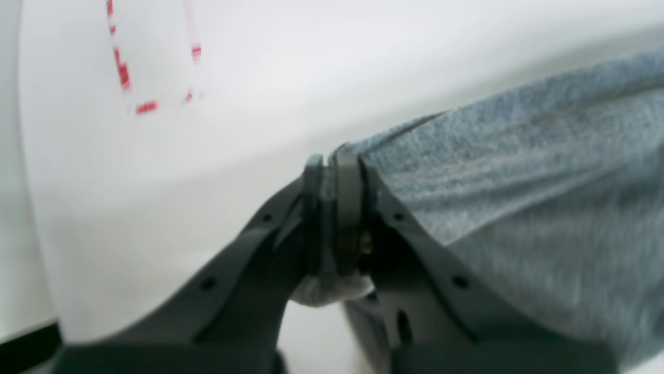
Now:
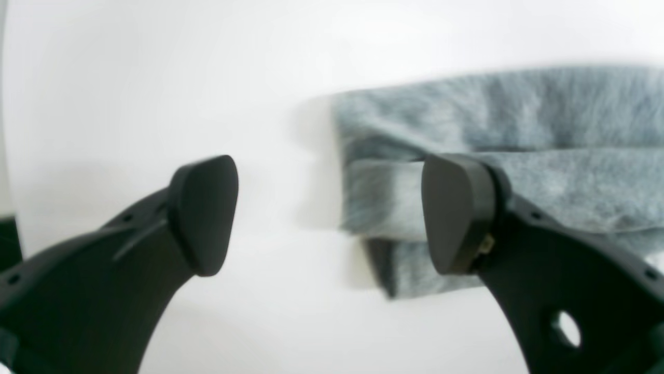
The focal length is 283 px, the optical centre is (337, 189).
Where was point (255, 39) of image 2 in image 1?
[254, 178]
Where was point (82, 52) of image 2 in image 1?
[113, 190]
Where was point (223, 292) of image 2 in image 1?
out of view
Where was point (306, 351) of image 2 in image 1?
out of view
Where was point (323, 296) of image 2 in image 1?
out of view
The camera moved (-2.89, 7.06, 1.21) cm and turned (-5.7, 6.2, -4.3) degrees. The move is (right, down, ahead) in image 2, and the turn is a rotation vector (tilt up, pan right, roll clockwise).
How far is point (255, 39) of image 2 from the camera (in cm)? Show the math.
Match in image 1: (254, 178)
Lens distortion: small
Corrected for the turn = (254, 178) rotated by (5.7, -6.2, 4.3) degrees = (221, 141)
Parallax in y = 141 - 39 = 102 px
Pixels from centre = 141 - 189 = -48 px
Depth = (focal length * move down - pixels from centre * move ahead) / parallax = (283 * 7.06 - (-48) * 1.21) / 102 = (1997.98 - (-58.08)) / 102 = 2056.06 / 102 = 20.2 cm
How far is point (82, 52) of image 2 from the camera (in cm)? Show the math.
Match in image 1: (113, 190)
Lens distortion: small
Corrected for the turn = (113, 190) rotated by (5.7, -6.2, 4.3) degrees = (58, 141)
Parallax in y = 141 - 52 = 89 px
Pixels from centre = 141 - 189 = -48 px
Depth = (focal length * move down - pixels from centre * move ahead) / parallax = (283 * 7.06 - (-48) * 1.21) / 89 = (1997.98 - (-58.08)) / 89 = 2056.06 / 89 = 23.1 cm
